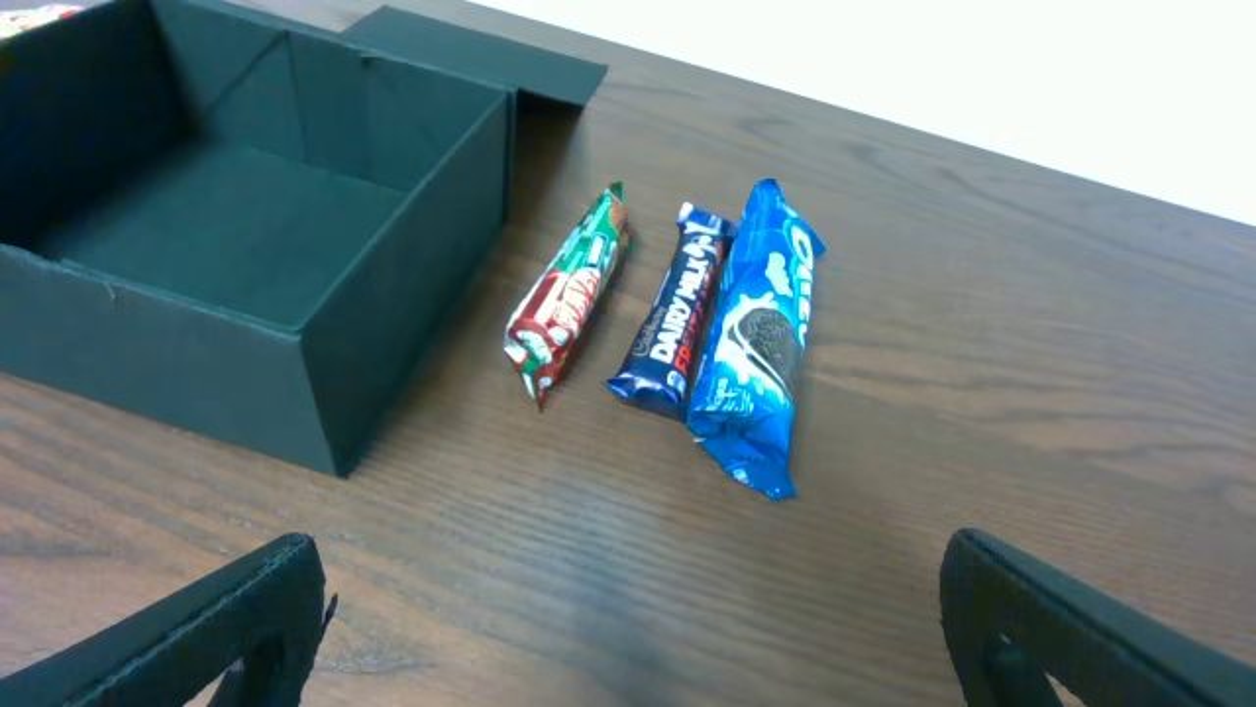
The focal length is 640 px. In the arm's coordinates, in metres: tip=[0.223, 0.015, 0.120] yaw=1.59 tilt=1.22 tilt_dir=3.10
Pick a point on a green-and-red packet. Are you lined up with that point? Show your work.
Green-and-red packet: pixel (552, 313)
Going straight down, the gripper lands: below the picture
Gap right in the picture ≈ -0.016 m
Gap up in the picture ≈ 0.170 m
Picture right, in the arm's axes = (cos(yaw), sin(yaw)) = (cos(1.59), sin(1.59)) = (-0.019, 1.000)
Picture up, in the arm's axes = (-sin(yaw), cos(yaw)) = (-1.000, -0.019)
Move = gap right × picture right + gap up × picture up = -0.016 × (-0.019, 1.000) + 0.170 × (-1.000, -0.019) = (-0.170, -0.019) m
New position = tip + move = (0.223, 0.015) + (-0.170, -0.019) = (0.053, -0.004) m
Distance to move = √((-0.170)² + (-0.019)²) = 0.171 m
Lined up (within 0.02 m)? 0.171 ≥ 0.02, so no
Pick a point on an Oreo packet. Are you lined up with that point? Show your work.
Oreo packet: pixel (756, 340)
Going straight down, the gripper lands: below the picture
Gap right in the picture ≈ 0.071 m
Gap up in the picture ≈ 0.154 m
Picture right, in the arm's axes = (cos(yaw), sin(yaw)) = (cos(1.59), sin(1.59)) = (-0.019, 1.000)
Picture up, in the arm's axes = (-sin(yaw), cos(yaw)) = (-1.000, -0.019)
Move = gap right × picture right + gap up × picture up = 0.071 × (-0.019, 1.000) + 0.154 × (-1.000, -0.019) = (-0.155, 0.068) m
New position = tip + move = (0.223, 0.015) + (-0.155, 0.068) = (0.068, 0.083) m
Distance to move = √((-0.155)² + 0.068²) = 0.169 m
Lined up (within 0.02 m)? 0.169 ≥ 0.02, so no
